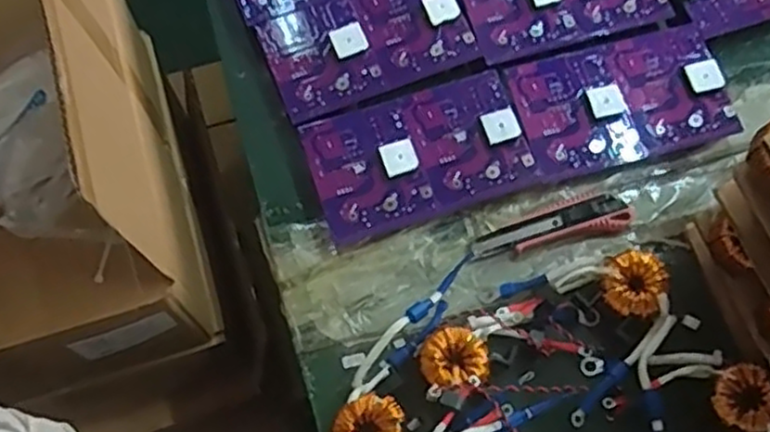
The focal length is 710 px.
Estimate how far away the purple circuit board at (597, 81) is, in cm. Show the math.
Endpoints: (523, 128), (724, 78)
Actual size ≈ 19.8 cm
Size in pixels = √((724 − 523)² + (128 − 78)²) = 207 px
Depth = focal length × actual size / size in pixels = 710 × 19.8 / 207 = 67.9 cm
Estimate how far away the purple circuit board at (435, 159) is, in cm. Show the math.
Endpoints: (320, 202), (524, 136)
Actual size ≈ 20.0 cm
Size in pixels = √((524 − 320)² + (202 − 136)²) = 214 px
Depth = focal length × actual size / size in pixels = 710 × 20.0 / 214 = 66.4 cm
